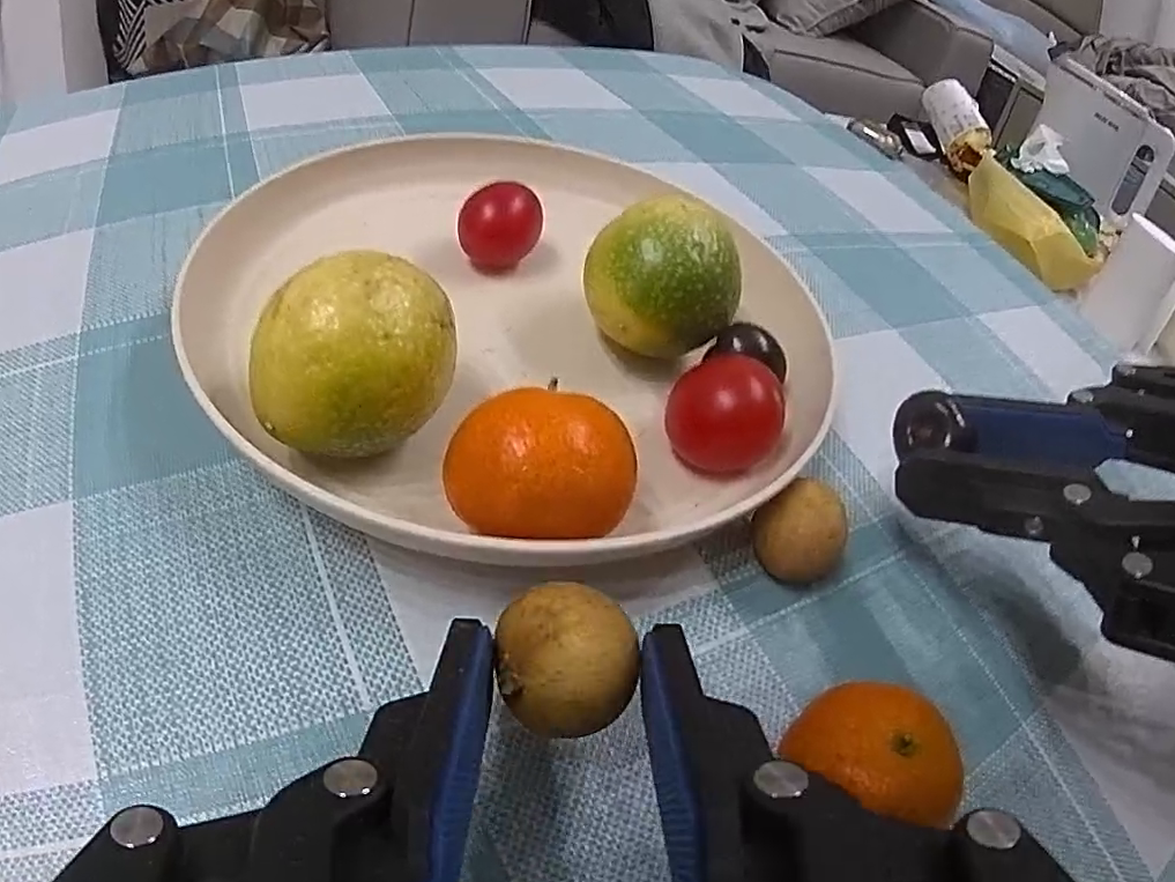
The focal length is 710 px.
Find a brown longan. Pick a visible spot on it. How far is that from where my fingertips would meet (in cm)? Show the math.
Where the fingertips would meet: pixel (563, 642), depth: about 13.1 cm
Brown longan: pixel (569, 660), depth: about 11.4 cm
Ahead = object depth - fingertip depth = 11.4 - 13.1 = -1.7 cm
Right of the fingertips: about 0.1 cm
Down from the fingertips: about -0.1 cm
Distance = sqrt(ahead^2 + right^2 + down^2) = sqrt((-1.7)^2 + 0.1^2 + (-0.1)^2) = 1.7 cm
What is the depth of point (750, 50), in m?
1.05
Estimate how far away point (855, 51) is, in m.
1.28
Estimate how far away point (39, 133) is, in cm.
28.2
